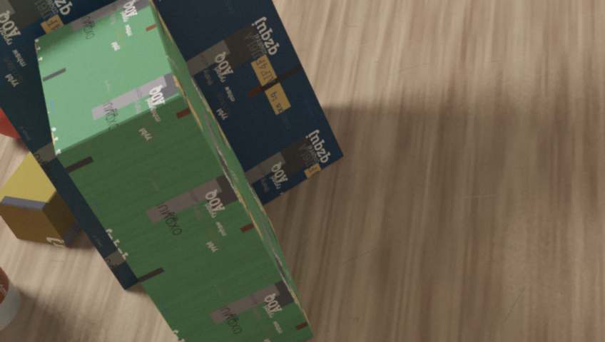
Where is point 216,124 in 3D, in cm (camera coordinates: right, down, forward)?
(-4.6, -2.5, 71.1)

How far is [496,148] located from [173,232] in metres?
0.21

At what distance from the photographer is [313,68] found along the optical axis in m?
0.87

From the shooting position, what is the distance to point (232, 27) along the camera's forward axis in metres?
0.72

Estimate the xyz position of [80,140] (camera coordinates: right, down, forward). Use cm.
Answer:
(-9.9, -1.4, 59.1)

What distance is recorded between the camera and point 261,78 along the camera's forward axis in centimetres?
74.2

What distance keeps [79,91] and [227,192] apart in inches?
3.29

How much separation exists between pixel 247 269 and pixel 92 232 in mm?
127

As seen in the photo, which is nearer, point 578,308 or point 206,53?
point 578,308

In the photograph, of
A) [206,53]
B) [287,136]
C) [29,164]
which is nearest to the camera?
[206,53]

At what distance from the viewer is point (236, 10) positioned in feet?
2.34

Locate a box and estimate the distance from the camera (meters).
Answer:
(165, 178), 0.615 meters

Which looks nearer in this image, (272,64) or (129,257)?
(129,257)

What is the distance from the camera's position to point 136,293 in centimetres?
77.6

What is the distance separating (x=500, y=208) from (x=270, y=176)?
14.0 centimetres

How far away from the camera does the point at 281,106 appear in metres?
0.76

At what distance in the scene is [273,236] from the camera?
2.446ft

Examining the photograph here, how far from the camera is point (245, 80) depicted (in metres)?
0.74
